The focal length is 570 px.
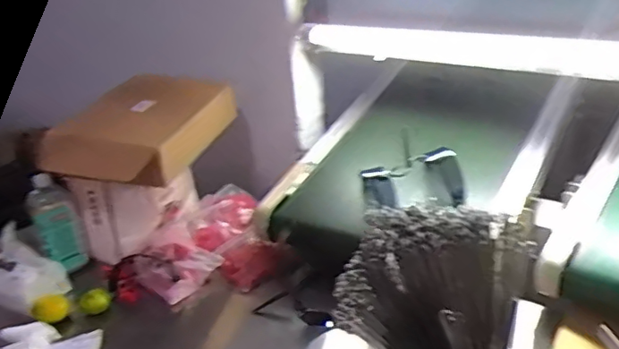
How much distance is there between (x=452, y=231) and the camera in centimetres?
70.2

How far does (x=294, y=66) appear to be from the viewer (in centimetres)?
130.3

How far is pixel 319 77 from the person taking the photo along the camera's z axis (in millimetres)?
1350

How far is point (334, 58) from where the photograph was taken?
1324 mm

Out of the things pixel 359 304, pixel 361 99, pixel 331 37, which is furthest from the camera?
pixel 361 99

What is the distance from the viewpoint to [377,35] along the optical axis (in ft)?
4.335

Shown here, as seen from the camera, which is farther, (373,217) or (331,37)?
(331,37)

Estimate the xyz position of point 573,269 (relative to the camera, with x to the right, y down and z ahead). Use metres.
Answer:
(0.431, 0.155, 0.932)

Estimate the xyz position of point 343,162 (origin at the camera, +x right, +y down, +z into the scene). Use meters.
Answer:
(0.074, -0.026, 1.224)

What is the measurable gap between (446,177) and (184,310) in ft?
1.925

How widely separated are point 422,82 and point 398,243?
2.649ft

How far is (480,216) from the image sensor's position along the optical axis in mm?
717

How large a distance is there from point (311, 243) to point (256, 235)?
151mm

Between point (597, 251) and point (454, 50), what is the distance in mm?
734

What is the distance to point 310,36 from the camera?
123.2 cm

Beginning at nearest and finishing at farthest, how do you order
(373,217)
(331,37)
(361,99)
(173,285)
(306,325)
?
(373,217)
(306,325)
(173,285)
(331,37)
(361,99)

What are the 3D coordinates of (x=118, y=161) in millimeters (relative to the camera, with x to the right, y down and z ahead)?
(-373, -25, 1115)

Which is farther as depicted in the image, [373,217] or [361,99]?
[361,99]

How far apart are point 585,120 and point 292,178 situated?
61.9 centimetres

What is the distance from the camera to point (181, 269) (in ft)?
3.836

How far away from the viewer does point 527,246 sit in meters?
0.744

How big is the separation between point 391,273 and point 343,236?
0.484 m
